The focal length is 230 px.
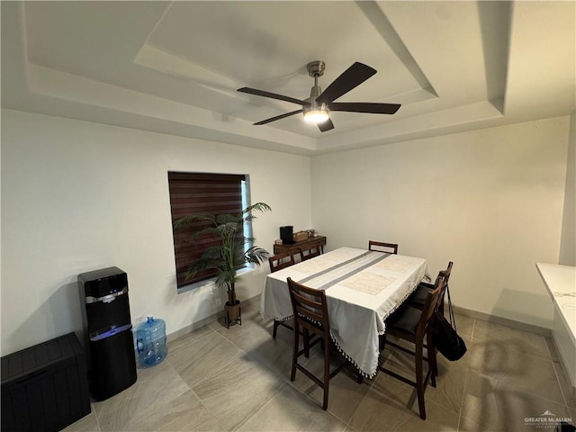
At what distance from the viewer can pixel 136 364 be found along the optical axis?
2.21 meters

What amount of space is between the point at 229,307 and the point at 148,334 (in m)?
0.87

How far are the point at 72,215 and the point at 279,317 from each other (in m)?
2.03

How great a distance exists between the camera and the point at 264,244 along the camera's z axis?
11.9ft

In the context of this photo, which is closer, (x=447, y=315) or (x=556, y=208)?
(x=556, y=208)

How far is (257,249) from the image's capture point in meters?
3.21

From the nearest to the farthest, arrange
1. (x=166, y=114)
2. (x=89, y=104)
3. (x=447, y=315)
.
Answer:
1. (x=89, y=104)
2. (x=166, y=114)
3. (x=447, y=315)

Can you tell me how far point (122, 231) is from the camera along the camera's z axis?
229cm

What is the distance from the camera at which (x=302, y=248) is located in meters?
3.75

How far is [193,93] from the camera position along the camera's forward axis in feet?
6.66

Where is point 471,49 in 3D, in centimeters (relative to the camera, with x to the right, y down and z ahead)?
(119, -108, 151)

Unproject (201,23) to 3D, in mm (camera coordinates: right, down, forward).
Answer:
(-488, -1079, 1311)

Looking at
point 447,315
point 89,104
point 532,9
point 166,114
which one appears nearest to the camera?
point 532,9

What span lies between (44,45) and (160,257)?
1896 mm

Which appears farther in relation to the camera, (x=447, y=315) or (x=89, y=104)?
(x=447, y=315)

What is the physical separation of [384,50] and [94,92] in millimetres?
2135

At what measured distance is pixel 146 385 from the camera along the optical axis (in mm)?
2039

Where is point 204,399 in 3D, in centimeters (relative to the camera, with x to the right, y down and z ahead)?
(-67, 148, 188)

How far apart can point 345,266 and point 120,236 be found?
2283 millimetres

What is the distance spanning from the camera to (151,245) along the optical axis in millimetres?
2498

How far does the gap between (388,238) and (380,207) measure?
49 centimetres

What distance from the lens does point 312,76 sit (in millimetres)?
1866

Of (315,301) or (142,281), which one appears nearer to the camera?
(315,301)
